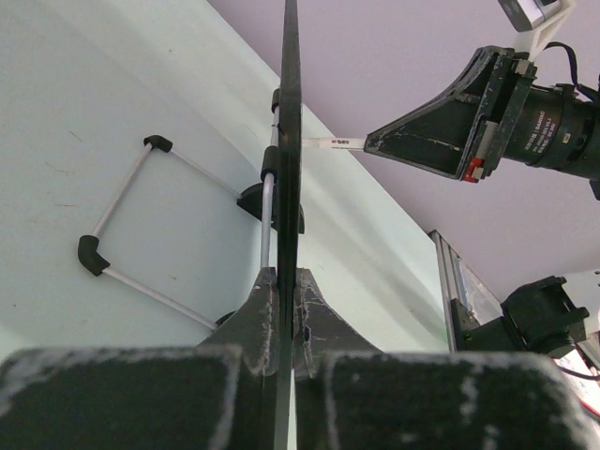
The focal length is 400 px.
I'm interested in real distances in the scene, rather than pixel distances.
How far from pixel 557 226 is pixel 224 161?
0.674 m

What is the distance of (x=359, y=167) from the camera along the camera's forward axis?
0.735 meters

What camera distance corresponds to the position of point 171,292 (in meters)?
0.274

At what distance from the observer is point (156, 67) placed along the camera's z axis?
0.431 metres

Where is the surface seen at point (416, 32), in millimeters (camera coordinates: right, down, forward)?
(191, -317, 662)

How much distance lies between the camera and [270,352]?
7.4cm

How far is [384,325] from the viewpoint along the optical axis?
0.460 m

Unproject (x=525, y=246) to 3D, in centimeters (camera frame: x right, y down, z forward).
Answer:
(44.9, 4.2, 80.6)

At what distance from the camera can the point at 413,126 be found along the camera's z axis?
1.087 feet

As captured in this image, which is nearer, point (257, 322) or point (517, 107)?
point (257, 322)

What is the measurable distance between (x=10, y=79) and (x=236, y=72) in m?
0.345

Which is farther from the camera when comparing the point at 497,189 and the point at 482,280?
the point at 482,280

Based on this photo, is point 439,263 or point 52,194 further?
point 439,263

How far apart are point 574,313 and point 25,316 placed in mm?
546

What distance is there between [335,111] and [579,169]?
49.1 cm

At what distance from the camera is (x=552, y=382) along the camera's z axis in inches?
1.31

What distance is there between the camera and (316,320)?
9.3 centimetres
